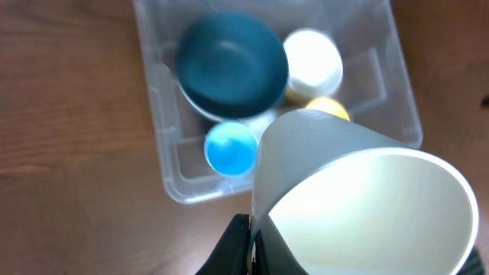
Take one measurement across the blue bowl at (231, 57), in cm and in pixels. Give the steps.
Actual span ≈ 16.4 cm
Opposite edges: (177, 67), (287, 63)
Span in the image = √((287 - 177)² + (67 - 63)²) = 110 px
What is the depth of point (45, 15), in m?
0.389
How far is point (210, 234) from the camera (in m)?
0.413
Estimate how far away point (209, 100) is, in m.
0.380
